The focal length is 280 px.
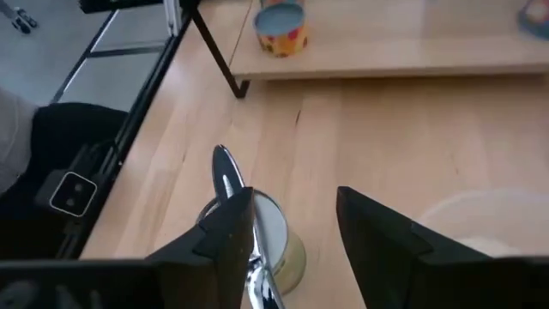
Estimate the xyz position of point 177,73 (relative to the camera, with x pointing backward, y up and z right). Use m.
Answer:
(-0.440, 0.130, -0.157)

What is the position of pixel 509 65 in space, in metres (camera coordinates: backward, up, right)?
(-0.262, 0.085, 0.225)

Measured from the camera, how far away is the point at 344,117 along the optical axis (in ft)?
1.073

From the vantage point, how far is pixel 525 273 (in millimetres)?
36

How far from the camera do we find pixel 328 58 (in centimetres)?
31.8

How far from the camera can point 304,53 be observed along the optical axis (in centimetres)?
33.1

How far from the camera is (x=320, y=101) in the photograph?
0.346m

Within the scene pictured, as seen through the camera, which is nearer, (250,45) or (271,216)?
(271,216)

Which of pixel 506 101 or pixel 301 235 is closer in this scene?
pixel 301 235

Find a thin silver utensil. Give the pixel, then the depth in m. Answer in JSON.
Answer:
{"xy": [229, 175], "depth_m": 0.194}

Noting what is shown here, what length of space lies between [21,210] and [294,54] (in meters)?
0.486

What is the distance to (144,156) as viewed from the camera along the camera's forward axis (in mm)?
367

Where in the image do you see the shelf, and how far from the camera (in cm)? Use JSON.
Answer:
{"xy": [214, 51], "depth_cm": 31.3}

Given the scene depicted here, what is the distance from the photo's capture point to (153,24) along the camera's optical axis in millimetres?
1903

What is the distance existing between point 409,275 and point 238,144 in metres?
0.293

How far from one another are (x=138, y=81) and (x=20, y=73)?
108.9 cm

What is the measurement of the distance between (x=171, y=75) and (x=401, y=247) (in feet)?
1.473

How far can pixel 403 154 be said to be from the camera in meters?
0.287

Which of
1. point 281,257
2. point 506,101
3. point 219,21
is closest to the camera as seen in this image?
point 281,257
